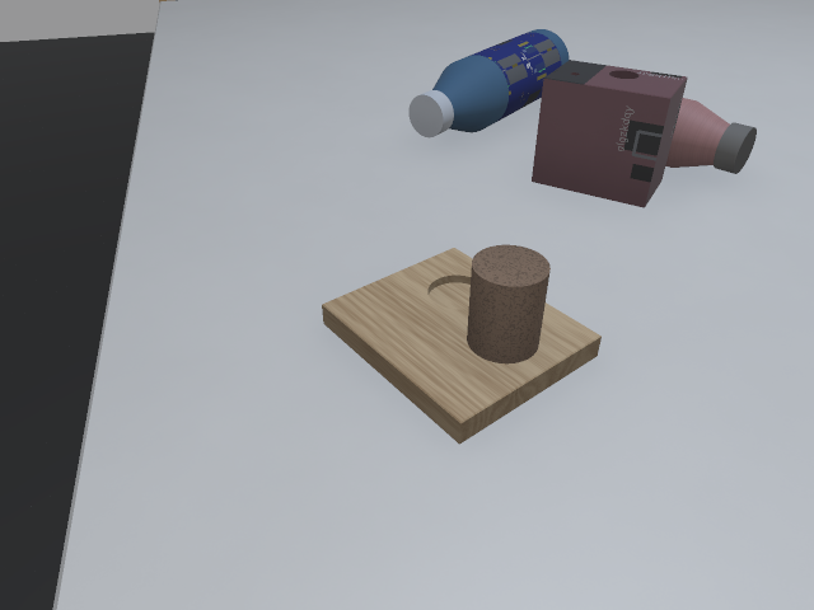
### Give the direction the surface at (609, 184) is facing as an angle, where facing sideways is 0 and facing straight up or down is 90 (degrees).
0°

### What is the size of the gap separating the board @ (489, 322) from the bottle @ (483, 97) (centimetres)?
14.4 cm

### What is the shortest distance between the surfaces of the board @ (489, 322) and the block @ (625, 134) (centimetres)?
11.8 cm

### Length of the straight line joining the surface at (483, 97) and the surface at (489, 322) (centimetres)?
26.3 cm

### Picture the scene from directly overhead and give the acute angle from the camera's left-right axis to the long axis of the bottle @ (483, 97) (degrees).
53°

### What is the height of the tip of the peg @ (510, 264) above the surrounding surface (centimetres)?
3.8 cm

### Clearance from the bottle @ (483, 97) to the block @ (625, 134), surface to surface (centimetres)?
5.3 cm

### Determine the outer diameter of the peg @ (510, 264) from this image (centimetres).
3.0 cm

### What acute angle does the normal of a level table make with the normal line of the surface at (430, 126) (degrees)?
90°

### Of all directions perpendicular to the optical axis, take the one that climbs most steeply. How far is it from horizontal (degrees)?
54°

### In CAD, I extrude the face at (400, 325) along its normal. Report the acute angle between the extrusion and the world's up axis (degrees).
0°

